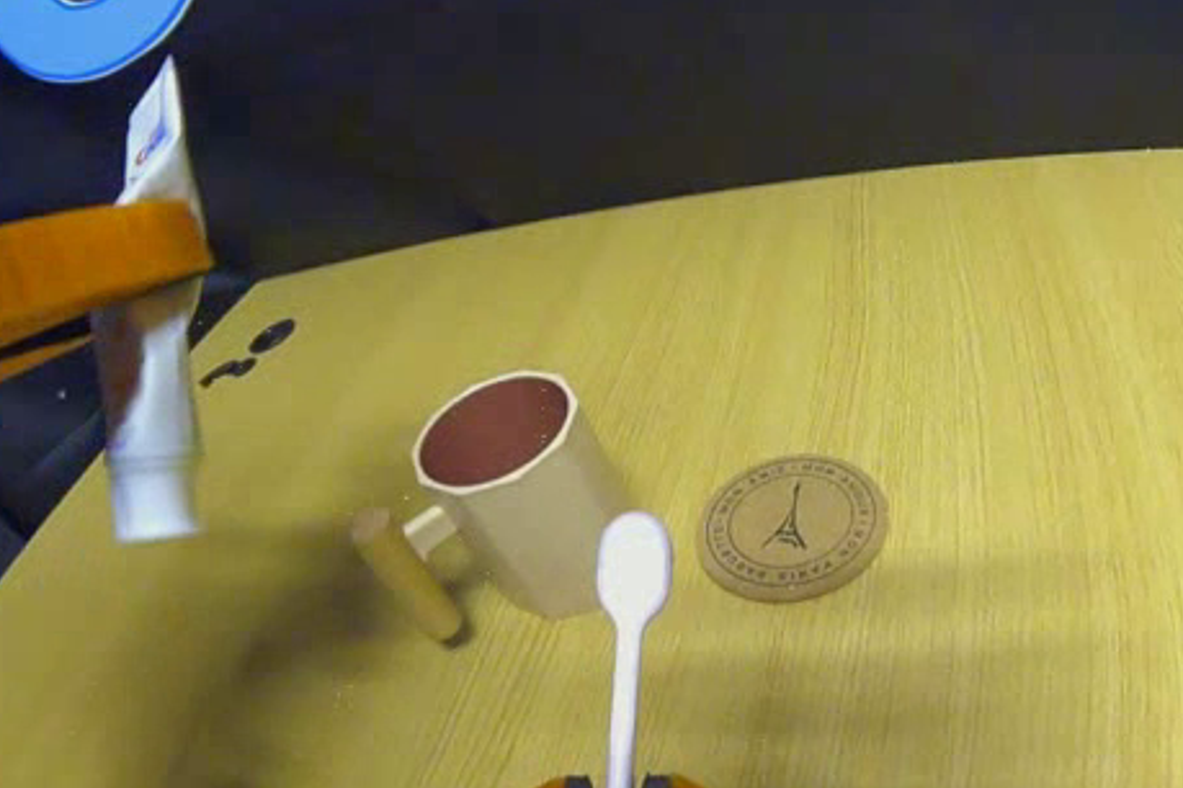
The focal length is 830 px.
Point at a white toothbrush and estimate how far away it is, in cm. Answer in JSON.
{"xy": [630, 603], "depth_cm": 15.6}
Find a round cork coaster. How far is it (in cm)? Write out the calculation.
Pixel: (792, 526)
Opposite edges: (702, 530), (885, 530)
Span in the image = 885 - 702 = 183 px
Actual span ≈ 8.6 cm
Depth = focal length · actual span / span in the image = 830 · 8.6 / 183 = 39.0 cm
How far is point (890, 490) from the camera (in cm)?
37.0
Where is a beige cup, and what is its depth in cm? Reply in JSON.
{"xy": [514, 482], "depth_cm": 32.6}
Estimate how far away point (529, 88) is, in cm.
58.7
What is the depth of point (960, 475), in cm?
36.0
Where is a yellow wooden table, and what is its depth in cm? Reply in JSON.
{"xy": [1122, 560], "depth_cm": 28.9}
